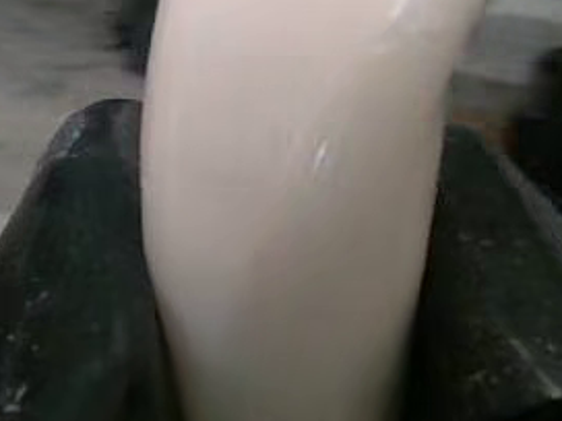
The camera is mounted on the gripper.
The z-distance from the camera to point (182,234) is 6 cm.
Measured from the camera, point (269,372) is 6 cm away.
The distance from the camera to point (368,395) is 7 cm.
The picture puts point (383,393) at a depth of 7 cm.
